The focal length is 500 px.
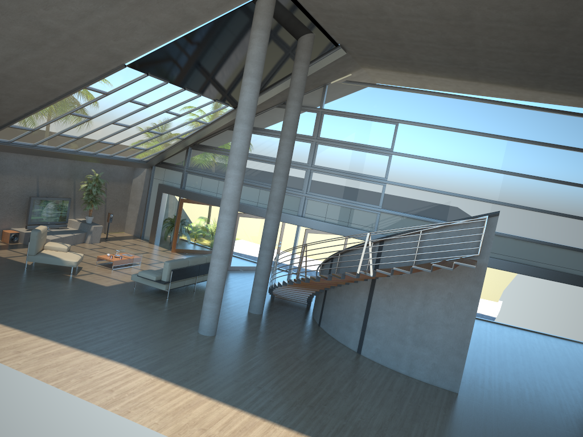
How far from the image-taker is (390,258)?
1065 centimetres

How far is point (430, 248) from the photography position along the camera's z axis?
397 inches

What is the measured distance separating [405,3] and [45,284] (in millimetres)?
9918

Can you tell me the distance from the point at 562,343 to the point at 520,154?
19.9ft

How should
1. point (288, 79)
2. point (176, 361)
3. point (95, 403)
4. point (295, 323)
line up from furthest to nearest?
point (288, 79) → point (295, 323) → point (176, 361) → point (95, 403)

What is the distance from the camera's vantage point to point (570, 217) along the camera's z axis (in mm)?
14220

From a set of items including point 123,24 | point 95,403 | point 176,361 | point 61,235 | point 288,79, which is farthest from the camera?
point 61,235

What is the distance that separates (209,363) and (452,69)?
9896mm

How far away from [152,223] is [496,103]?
1247cm

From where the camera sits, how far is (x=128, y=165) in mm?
18211

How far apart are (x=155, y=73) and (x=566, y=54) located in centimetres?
903

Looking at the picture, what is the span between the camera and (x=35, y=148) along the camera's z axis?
1415 cm

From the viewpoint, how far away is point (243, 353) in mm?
9814

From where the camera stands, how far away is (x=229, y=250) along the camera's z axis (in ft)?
33.9

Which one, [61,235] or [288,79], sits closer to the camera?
[288,79]

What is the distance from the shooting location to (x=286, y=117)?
12164 mm

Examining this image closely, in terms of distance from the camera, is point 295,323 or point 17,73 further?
point 295,323

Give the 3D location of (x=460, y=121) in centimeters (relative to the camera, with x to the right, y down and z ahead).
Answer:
(495, -285, 1480)

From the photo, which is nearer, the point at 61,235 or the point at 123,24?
the point at 123,24

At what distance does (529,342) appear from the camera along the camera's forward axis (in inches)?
588

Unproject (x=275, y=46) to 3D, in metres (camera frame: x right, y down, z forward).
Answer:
(-0.39, -4.12, 12.13)

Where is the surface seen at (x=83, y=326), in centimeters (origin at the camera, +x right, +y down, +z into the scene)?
(-396, 207, 965)

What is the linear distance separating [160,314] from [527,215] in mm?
10496
